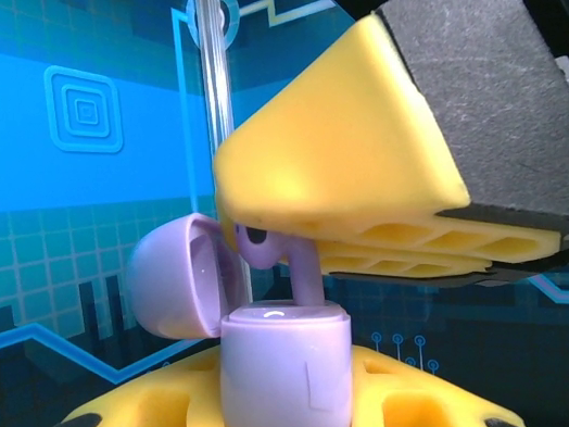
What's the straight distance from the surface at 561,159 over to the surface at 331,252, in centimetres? Roughly 4.3 centimetres.
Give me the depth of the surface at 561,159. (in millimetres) I'd say 66 millimetres.
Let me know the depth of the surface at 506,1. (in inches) It's roughly 2.9 inches from the lens.
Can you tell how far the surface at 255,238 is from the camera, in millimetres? It's about 74 millimetres away.
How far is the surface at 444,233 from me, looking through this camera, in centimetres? Close to 6.7 centimetres.
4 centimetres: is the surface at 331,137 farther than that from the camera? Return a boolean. True
